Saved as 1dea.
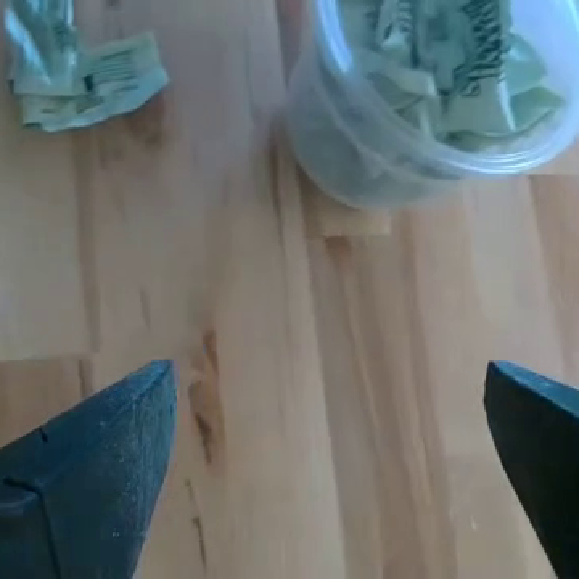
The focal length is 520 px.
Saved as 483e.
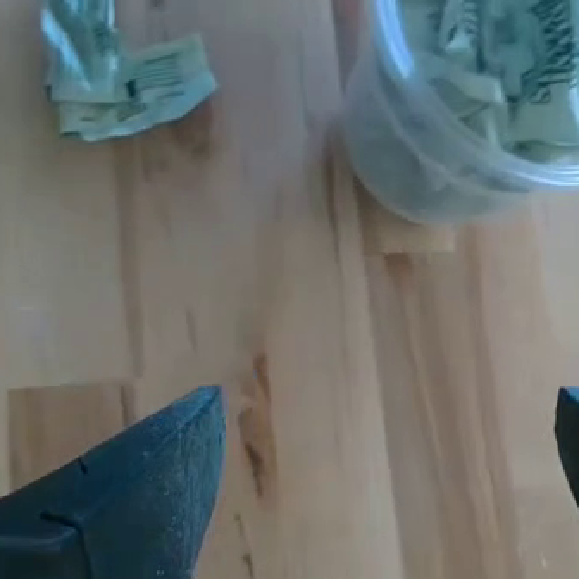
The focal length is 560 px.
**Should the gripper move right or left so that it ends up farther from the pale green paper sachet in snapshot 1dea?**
right

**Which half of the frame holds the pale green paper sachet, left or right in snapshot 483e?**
left

